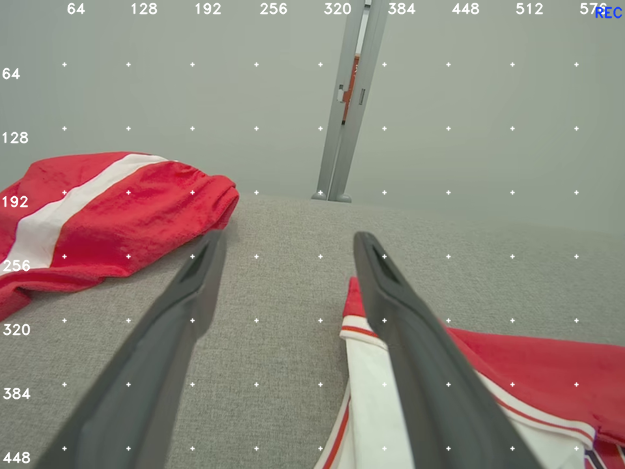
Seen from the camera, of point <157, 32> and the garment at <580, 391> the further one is point <157, 32>.
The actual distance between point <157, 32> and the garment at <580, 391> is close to 0.827 m.
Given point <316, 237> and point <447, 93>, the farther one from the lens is point <447, 93>.
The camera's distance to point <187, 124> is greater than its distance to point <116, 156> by 0.391 m.
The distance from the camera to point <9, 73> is 0.593 m.
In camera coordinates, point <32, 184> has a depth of 0.274 m.
